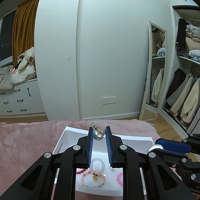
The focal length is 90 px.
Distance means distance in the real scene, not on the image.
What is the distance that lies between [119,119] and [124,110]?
14.9 cm

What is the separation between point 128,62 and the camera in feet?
3.244

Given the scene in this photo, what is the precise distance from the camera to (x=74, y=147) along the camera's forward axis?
0.251ft

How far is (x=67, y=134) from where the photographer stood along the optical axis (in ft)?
0.920

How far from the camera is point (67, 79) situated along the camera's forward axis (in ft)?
2.661

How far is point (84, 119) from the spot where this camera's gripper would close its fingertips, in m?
1.146

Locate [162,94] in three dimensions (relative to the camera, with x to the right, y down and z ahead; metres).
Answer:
(1.041, -0.105, 1.340)

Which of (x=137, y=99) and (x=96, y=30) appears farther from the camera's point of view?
(x=137, y=99)

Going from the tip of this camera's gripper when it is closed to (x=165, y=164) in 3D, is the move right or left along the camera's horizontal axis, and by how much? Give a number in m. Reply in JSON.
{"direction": "right", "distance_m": 0.057}

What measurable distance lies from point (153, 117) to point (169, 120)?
12.50 inches

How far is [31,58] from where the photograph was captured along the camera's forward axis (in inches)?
31.53

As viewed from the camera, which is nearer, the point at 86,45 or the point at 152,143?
the point at 152,143

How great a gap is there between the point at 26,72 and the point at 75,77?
0.728m

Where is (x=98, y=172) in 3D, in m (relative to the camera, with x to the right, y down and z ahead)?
(-0.004, 0.230, 0.239)

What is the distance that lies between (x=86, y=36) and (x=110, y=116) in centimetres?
105.6

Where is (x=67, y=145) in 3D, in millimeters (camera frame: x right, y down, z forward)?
(-113, 159, 291)

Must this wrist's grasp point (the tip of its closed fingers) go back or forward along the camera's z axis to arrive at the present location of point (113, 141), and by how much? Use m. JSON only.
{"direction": "back", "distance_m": 0.041}

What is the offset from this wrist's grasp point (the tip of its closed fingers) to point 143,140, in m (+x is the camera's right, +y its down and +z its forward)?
(0.140, 0.079, 0.124)

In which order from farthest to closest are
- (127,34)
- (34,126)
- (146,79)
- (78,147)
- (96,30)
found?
(146,79) > (127,34) > (96,30) > (34,126) > (78,147)

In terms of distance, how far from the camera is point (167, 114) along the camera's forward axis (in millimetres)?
1302

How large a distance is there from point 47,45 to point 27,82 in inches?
26.66

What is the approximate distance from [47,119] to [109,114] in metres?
0.917

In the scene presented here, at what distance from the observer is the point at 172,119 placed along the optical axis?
1185mm

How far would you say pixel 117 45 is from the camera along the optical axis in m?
0.872

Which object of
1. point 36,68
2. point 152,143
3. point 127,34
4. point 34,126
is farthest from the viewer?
point 127,34

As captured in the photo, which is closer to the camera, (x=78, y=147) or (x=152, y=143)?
(x=78, y=147)

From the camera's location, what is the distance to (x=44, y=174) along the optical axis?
4.1cm
